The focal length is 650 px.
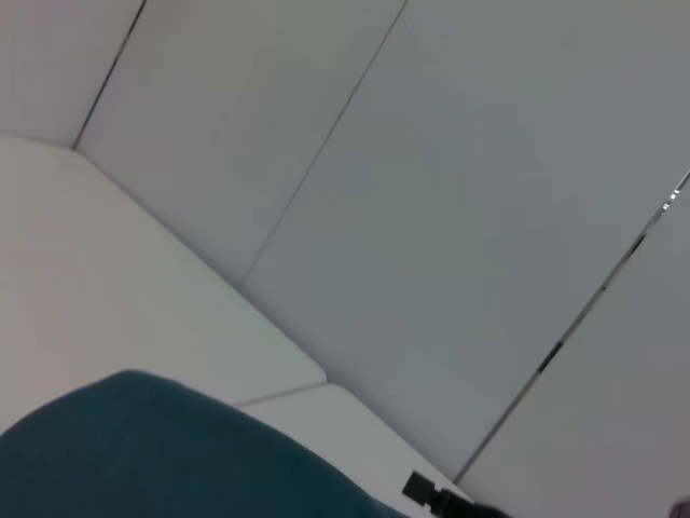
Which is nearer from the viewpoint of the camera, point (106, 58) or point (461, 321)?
point (461, 321)

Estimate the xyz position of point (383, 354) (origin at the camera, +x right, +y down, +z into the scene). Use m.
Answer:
(0.057, 0.115, 0.829)

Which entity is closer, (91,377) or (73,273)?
(91,377)

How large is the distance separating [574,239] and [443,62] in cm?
26.7

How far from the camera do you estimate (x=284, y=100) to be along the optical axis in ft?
2.97

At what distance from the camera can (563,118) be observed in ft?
2.43

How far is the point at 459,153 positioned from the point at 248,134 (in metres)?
0.31

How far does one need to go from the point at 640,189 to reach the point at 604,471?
303 millimetres

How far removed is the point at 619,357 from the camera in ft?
2.31

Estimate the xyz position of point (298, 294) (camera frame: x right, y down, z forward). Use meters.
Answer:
(-0.054, 0.042, 0.889)

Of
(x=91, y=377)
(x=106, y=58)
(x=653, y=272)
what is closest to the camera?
(x=91, y=377)

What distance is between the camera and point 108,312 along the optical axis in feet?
2.24

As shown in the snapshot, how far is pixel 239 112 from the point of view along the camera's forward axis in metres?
0.94

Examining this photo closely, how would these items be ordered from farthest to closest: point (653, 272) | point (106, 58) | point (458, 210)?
point (106, 58), point (458, 210), point (653, 272)

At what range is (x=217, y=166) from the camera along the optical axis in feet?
3.13

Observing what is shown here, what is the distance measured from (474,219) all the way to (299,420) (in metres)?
0.31

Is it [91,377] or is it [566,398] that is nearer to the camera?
[91,377]

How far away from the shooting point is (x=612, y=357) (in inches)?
27.89

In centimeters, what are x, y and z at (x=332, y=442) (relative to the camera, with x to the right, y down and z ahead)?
(-0.6, 19.0, 69.6)

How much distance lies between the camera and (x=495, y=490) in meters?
0.76

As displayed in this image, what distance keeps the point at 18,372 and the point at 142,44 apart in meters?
0.65

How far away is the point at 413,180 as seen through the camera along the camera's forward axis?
0.82 metres

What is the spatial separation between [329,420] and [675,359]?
368 mm
